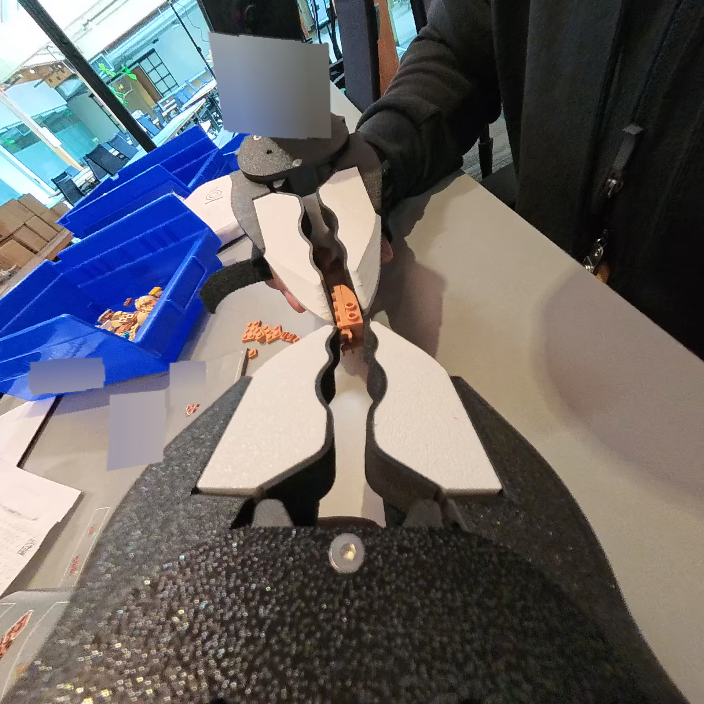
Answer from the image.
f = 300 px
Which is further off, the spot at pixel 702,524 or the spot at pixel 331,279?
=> the spot at pixel 331,279
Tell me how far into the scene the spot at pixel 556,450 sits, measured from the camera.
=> 14.2 cm
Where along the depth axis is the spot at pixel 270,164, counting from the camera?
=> 17.9 cm
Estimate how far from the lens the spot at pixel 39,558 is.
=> 23.5 cm
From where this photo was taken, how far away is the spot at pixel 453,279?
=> 23.4 cm
